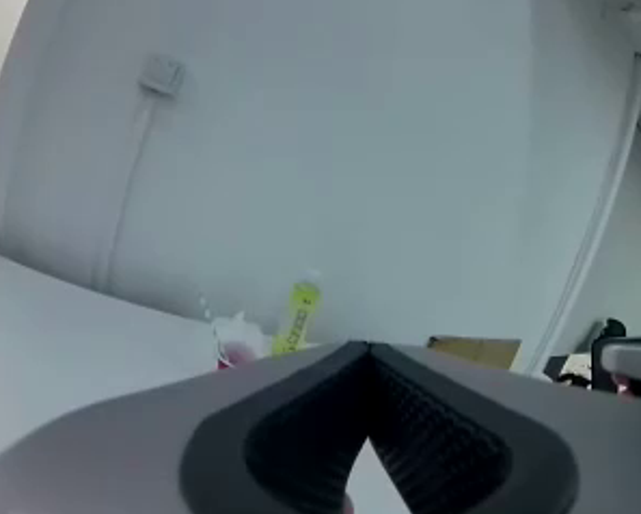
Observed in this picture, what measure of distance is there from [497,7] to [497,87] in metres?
0.280

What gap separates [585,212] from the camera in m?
1.351

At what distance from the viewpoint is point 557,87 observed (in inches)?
38.72

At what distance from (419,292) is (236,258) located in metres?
0.614

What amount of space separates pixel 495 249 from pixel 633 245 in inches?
90.91

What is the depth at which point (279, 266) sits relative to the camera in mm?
879

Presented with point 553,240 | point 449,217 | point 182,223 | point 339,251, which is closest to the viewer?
point 182,223

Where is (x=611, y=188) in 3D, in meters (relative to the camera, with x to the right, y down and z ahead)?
(1.568, -0.309, 1.324)

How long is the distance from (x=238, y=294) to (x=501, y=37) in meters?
1.158

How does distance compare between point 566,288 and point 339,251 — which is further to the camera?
point 566,288

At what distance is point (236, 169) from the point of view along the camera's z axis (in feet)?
2.461

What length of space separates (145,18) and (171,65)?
0.411 ft

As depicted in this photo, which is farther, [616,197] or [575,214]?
[616,197]

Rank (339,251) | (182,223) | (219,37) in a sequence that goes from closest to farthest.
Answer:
(219,37) < (182,223) < (339,251)

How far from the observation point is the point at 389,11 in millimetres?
696

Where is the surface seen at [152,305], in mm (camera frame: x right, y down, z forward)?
(-426, 132, 811)

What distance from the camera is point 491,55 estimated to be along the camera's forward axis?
0.836 metres

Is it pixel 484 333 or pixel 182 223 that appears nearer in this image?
pixel 182 223

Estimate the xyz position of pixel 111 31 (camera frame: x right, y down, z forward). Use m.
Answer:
(-0.468, -0.453, 0.543)

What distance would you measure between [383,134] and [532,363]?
1.576 meters

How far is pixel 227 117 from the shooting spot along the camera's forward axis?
698mm

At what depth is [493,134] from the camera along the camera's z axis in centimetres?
95.1

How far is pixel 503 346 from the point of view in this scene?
1.369m
